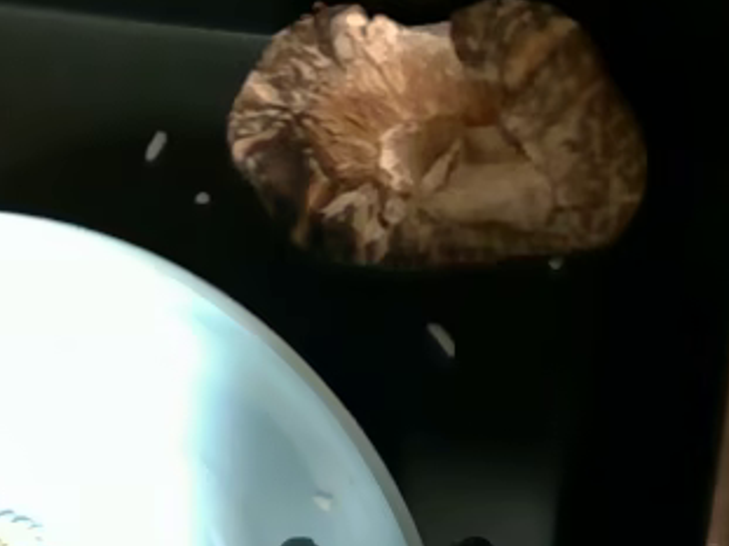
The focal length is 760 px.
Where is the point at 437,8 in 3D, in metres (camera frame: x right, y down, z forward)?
(0.011, -0.041, 0.120)

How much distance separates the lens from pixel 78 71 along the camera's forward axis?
14.1 centimetres

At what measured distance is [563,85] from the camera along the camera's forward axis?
0.104m

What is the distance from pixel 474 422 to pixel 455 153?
0.047 m

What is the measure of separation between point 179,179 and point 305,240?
32 mm

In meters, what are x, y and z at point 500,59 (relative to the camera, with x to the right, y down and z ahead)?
(0.019, -0.030, 0.107)

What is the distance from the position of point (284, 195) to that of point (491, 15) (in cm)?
4.0

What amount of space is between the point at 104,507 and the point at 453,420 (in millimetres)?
58

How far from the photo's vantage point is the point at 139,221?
13.8 centimetres

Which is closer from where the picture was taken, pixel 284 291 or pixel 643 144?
pixel 643 144

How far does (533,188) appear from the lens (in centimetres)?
10.5

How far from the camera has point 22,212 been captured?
14.0cm

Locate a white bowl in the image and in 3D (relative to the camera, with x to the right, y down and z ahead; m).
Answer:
(29,401), at (-0.050, 0.019, 0.115)

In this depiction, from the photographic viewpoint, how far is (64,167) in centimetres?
14.0

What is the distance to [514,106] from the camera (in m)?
0.106

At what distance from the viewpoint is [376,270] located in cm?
13.3

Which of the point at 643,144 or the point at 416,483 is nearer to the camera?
the point at 643,144

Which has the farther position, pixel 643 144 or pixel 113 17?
pixel 113 17
